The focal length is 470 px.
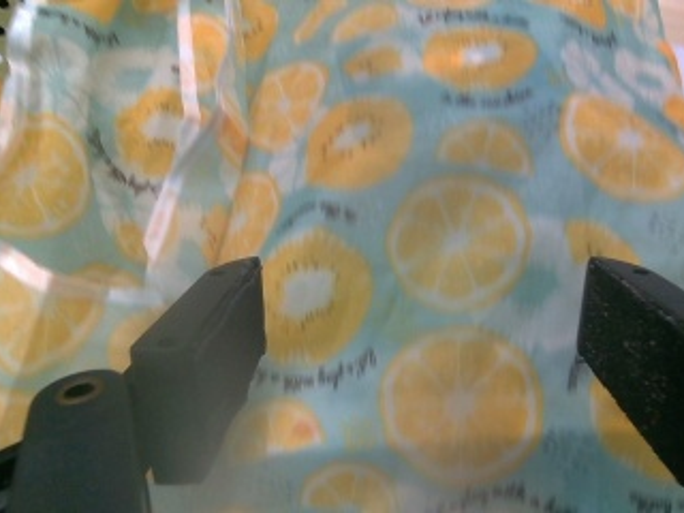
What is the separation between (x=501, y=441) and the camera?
5.81 inches

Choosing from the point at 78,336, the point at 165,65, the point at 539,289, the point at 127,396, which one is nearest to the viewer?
the point at 127,396

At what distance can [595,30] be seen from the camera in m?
0.202

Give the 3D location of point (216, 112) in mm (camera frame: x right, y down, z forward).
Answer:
(-56, -65, 214)

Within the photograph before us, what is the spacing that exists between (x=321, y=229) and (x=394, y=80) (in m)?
0.071

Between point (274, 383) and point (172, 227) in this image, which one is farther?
point (172, 227)

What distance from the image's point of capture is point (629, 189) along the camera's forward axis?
15.5 centimetres

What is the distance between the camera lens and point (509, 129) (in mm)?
167

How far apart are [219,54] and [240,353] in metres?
0.193

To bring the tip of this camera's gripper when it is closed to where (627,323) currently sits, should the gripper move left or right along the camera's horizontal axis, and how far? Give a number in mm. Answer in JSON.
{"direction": "right", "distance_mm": 34}

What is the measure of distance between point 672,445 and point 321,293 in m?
0.112

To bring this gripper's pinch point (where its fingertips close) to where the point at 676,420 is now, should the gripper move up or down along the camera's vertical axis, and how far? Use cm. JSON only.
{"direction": "down", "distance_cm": 2.0}

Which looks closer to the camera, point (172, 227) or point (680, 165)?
point (680, 165)

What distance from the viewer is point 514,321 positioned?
0.151 m

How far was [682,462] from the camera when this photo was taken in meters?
0.068

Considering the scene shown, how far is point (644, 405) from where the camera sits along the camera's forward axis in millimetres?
78

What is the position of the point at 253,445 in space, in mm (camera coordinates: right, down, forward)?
(-31, 66, 166)

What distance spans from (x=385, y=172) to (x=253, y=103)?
0.096 meters

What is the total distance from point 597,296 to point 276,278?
4.18 inches

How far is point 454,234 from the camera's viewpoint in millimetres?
163

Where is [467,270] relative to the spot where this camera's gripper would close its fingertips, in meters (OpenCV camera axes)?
(0.025, -0.002, 0.047)

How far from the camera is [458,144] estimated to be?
6.64 inches

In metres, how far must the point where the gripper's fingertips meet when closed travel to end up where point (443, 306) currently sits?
0.051

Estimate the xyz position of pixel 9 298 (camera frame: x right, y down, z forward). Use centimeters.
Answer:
(-11.7, 1.5, 17.4)

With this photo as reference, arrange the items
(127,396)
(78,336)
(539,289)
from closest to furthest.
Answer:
1. (127,396)
2. (539,289)
3. (78,336)
